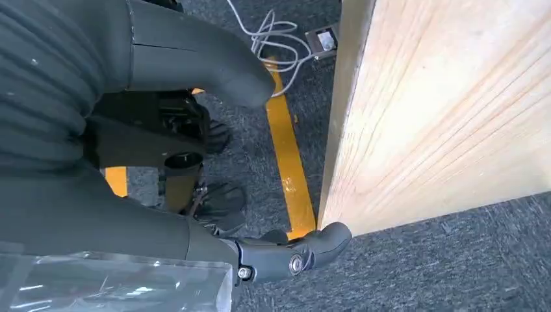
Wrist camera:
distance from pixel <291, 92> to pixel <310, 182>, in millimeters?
Pixel <291, 92> and pixel <310, 182> sit about 251 millimeters from each other.
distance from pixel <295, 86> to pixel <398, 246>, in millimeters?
Pixel <295, 86> and pixel <398, 246> sit about 469 millimeters from each other.
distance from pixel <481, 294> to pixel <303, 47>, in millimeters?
Pixel <481, 294> and pixel <303, 47> sit about 721 millimeters from each other.
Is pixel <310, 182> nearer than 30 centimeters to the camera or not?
No.
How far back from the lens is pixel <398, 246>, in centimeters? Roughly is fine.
The camera is separated from pixel <398, 246> by 62 centimeters.
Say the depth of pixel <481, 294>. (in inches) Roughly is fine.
Measured from the camera, pixel <481, 294> is 23 inches away.
